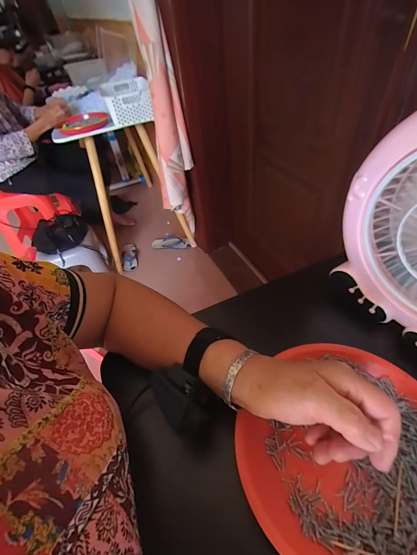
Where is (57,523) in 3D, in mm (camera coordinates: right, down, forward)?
(-92, 149, 166)

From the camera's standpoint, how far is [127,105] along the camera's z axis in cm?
110.7

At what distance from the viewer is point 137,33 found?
3.044ft

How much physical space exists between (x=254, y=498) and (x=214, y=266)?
142.4 cm

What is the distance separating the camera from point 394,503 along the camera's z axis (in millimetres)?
230

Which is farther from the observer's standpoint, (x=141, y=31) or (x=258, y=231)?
(x=258, y=231)

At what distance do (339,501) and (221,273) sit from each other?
138.3cm

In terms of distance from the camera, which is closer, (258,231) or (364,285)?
(364,285)

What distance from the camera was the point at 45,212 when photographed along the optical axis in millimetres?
1415

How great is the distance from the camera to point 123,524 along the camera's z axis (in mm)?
197

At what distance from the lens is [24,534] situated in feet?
0.506

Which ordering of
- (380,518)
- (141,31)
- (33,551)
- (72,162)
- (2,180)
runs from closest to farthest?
(33,551) < (380,518) < (141,31) < (2,180) < (72,162)

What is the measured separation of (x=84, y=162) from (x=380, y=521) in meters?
1.682

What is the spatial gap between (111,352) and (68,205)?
1.664 m

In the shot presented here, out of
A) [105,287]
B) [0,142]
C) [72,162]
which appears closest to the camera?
[105,287]

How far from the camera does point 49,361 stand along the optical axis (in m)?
0.262

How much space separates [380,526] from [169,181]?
47.74 inches

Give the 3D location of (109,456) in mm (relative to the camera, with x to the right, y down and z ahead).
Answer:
(-78, 141, 216)

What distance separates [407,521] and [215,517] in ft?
0.628

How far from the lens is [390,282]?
32.4 centimetres

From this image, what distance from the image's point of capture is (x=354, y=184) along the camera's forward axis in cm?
31.3

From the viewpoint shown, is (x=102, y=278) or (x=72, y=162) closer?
(x=102, y=278)

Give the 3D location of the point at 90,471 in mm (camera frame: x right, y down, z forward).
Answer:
(-85, 140, 197)
